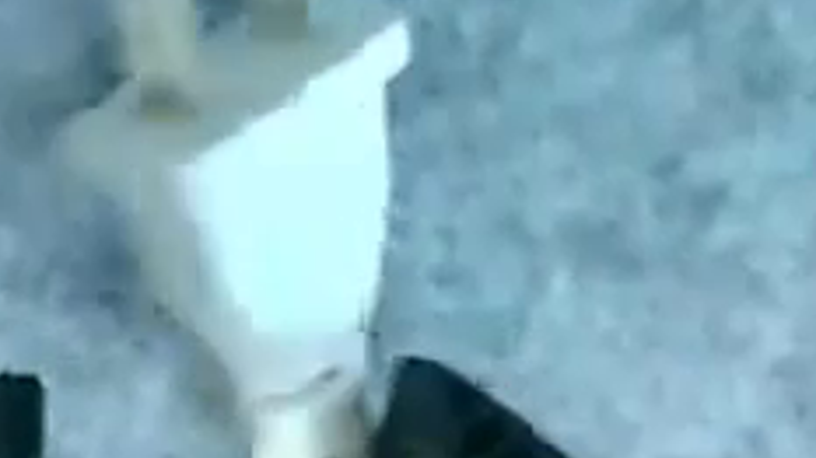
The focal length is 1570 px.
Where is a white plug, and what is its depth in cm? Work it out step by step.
Pixel: (236, 152)
Opposite edges: (82, 172), (385, 199)
Span in the image = sqrt((385 - 82)**2 + (199 - 172)**2) = 304 px
True span ~ 2.3 cm
Depth = focal length * true span / span in the image = 1570 * 2.3 / 304 = 11.9 cm
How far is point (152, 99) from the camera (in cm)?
11.5
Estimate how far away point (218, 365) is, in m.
0.127
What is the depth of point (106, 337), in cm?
12.8
